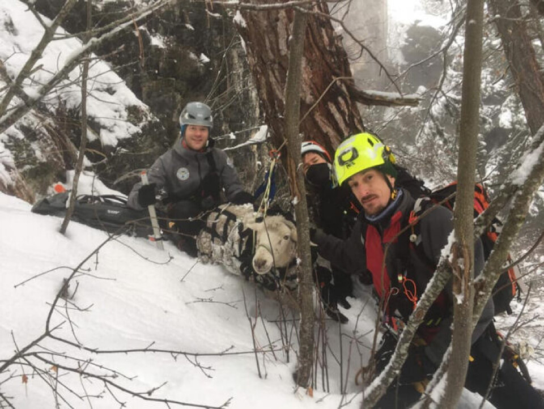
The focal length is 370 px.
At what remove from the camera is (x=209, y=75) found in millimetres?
7484

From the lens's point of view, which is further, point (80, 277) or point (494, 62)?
point (494, 62)

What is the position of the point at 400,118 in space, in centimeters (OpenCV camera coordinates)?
(204, -136, 587)

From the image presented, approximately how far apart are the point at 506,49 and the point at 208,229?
3870 millimetres

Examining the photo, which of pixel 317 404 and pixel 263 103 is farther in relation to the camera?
pixel 263 103

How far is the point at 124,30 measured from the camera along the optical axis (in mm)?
1962

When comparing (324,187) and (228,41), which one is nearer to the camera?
(324,187)

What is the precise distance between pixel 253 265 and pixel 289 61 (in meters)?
1.46

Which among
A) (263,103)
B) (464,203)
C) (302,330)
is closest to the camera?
(464,203)

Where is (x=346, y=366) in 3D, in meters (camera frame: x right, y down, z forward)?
(0.54, 1.17, 2.68)

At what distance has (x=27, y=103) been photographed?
1.70 metres

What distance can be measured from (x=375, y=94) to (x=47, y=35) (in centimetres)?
254

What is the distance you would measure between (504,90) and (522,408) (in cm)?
1897

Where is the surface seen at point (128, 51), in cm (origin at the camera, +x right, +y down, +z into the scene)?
(-260, -279, 677)

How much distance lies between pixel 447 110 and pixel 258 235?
3.22m

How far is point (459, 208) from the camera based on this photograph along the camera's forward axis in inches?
50.1

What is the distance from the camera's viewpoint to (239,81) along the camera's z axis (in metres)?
6.41

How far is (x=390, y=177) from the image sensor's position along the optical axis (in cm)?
235

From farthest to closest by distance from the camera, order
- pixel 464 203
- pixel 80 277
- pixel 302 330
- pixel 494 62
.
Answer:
pixel 494 62, pixel 80 277, pixel 302 330, pixel 464 203

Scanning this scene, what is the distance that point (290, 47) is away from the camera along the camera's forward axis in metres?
1.56

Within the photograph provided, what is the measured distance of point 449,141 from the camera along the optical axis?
17.9ft

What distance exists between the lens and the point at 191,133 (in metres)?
3.89

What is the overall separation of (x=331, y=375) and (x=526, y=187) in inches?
69.5
